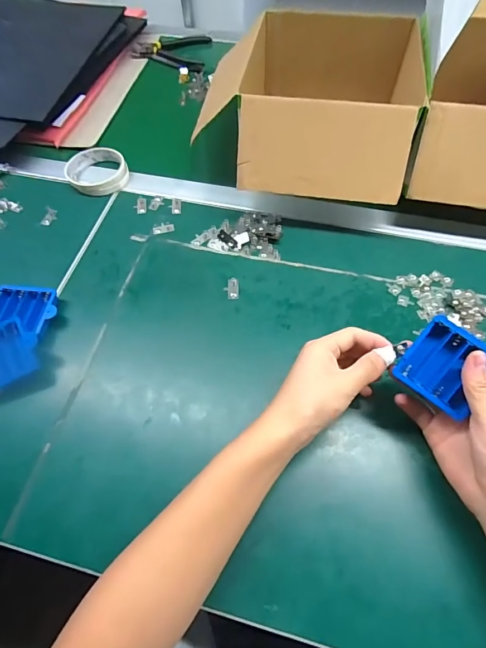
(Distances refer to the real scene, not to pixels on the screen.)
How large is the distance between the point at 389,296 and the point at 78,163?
49.0 cm

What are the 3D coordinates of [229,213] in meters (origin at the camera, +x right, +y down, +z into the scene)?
(-0.019, -0.155, 0.530)

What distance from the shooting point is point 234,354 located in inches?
16.69

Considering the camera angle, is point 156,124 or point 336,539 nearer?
point 336,539

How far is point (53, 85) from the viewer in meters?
0.65

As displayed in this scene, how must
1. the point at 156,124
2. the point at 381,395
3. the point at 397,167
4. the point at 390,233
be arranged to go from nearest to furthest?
the point at 381,395
the point at 397,167
the point at 390,233
the point at 156,124

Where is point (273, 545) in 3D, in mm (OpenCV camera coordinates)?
(27, 191, 326)

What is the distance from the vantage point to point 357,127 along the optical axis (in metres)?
0.44

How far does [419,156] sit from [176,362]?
1.233 feet

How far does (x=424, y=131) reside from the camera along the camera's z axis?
441 mm

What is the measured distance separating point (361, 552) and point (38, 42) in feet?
3.09

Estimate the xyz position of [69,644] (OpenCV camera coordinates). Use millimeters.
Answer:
(-120, 223, 263)

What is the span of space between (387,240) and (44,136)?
54.7 centimetres

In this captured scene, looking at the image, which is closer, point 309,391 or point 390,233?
point 309,391

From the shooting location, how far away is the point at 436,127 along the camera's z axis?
0.43 m

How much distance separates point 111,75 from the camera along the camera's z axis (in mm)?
695

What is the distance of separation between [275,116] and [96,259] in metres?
0.28

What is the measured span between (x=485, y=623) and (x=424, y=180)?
44.0cm

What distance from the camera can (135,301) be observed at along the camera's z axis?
1.536ft

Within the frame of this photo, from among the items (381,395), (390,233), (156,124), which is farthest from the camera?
(156,124)

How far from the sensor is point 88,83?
674mm

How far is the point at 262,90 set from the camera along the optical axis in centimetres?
63.7

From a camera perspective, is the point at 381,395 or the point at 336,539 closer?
the point at 336,539
